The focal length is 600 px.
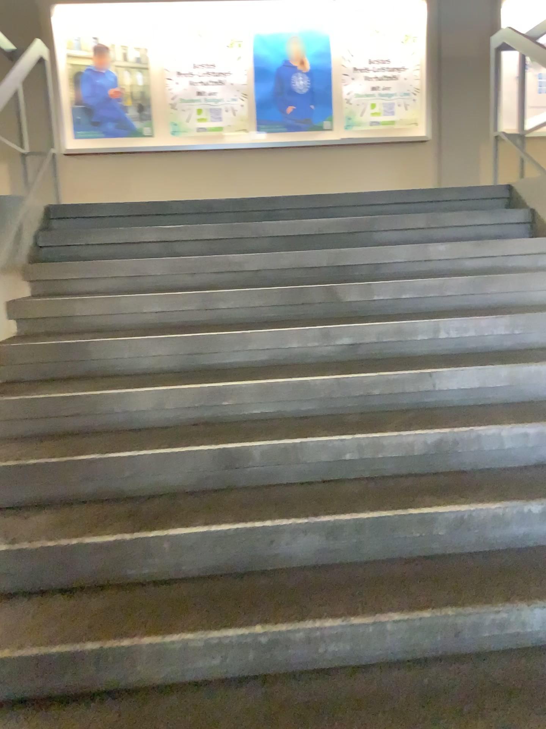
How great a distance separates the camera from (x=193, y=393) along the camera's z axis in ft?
7.84

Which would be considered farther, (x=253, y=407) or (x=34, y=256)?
(x=34, y=256)

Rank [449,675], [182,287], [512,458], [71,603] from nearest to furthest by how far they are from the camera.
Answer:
[449,675] → [71,603] → [512,458] → [182,287]

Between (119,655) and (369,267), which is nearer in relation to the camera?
(119,655)

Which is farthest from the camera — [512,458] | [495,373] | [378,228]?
[378,228]

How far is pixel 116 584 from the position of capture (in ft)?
6.17

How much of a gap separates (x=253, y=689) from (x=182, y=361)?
51.7 inches

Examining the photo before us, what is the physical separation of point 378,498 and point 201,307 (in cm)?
131

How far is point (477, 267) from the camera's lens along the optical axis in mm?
3029

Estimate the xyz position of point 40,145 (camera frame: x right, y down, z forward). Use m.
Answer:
(-1.29, -1.17, 3.36)

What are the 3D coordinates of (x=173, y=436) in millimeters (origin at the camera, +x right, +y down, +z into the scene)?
(-365, 294, 2244)

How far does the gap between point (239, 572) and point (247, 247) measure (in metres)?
1.91

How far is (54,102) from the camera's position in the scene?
3506 millimetres

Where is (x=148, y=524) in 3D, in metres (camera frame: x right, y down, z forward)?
(-0.39, 0.53, 1.91)

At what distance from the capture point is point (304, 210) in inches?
140

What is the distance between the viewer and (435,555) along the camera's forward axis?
6.34ft

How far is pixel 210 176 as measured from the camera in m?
3.87

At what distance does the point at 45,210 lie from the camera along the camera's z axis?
3.54 metres

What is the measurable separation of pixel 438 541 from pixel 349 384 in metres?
0.75

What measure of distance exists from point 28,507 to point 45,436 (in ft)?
0.97

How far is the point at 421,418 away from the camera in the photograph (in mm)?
2328

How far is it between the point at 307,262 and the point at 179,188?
1.16 metres

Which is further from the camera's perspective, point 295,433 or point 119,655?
point 295,433
